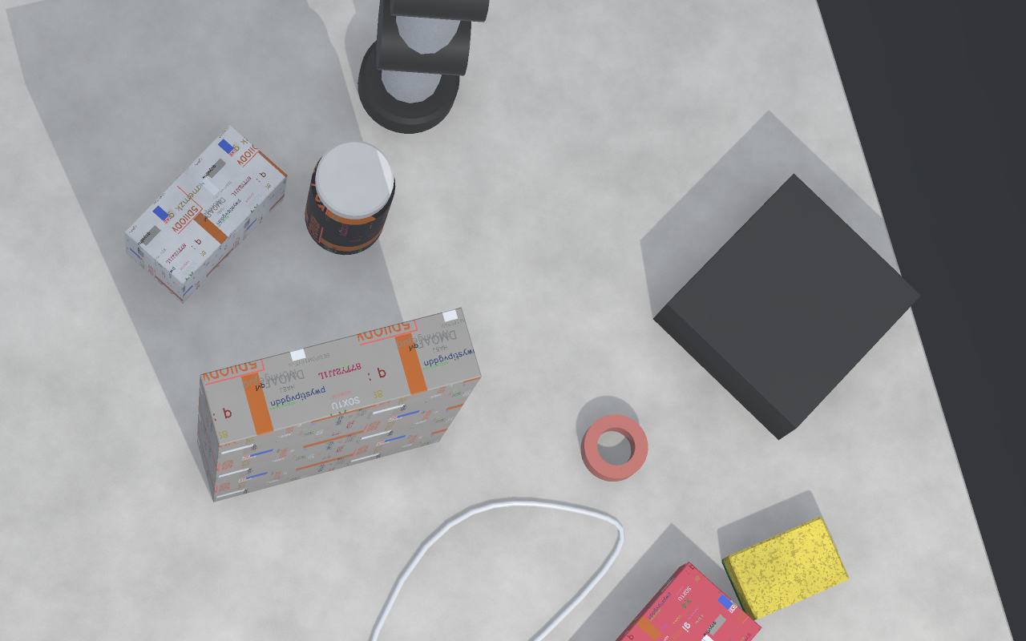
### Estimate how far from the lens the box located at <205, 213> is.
1.92 metres

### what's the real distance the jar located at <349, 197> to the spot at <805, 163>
0.43 metres

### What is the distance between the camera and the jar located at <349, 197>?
1.88 metres

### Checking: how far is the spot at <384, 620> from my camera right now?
1.94 metres

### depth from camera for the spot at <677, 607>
1.93 metres

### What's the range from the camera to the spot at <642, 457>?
1.98 metres

